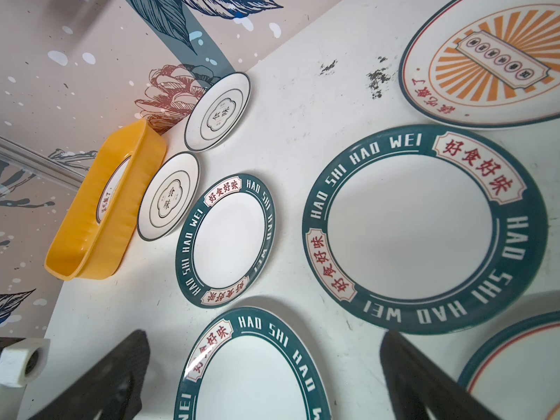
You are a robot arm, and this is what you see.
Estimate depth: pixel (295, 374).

approximately 21.7 cm

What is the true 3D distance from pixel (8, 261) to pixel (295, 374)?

approximately 78.7 cm

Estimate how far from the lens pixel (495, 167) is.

approximately 19.7 cm

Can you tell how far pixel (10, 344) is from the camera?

approximately 19.5 cm

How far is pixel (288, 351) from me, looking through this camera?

approximately 22.5 cm

